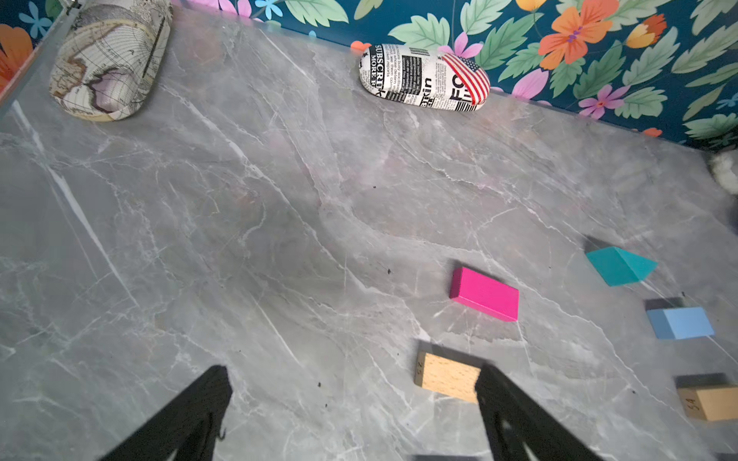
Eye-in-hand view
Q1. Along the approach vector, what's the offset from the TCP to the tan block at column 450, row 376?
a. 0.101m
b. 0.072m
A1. b. 0.072m

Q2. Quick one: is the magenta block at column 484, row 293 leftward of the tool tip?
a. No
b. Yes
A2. a. No

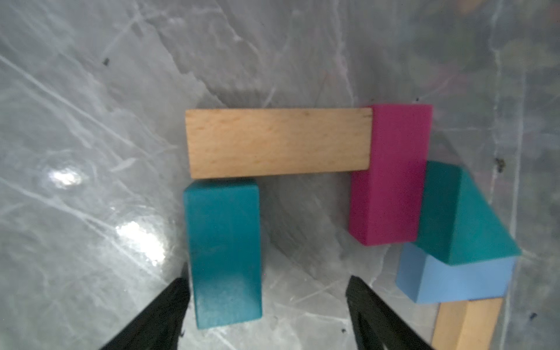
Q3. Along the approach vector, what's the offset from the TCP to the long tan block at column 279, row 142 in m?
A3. 0.009m

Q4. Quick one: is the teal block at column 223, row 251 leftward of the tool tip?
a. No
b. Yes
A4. b. Yes

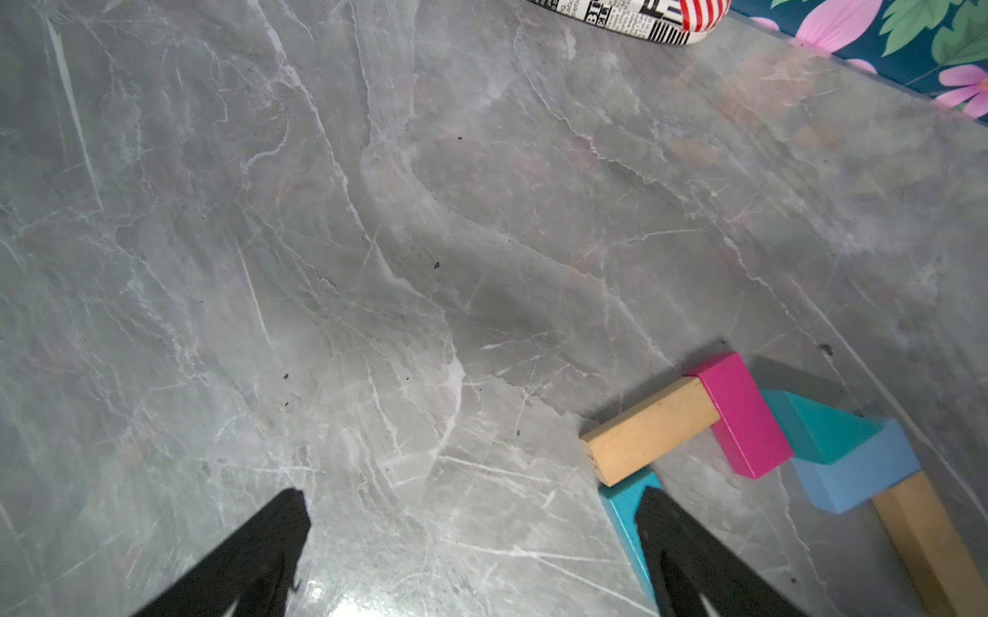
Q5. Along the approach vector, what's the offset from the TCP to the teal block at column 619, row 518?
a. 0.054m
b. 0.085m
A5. a. 0.054m

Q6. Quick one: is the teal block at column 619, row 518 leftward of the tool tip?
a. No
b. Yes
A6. a. No

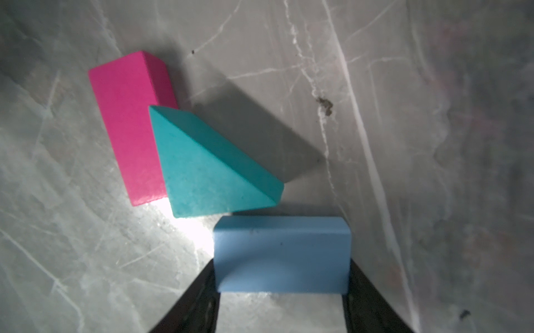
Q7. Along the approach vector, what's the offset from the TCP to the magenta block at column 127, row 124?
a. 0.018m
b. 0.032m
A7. a. 0.018m

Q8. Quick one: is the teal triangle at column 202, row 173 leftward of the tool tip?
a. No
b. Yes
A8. b. Yes

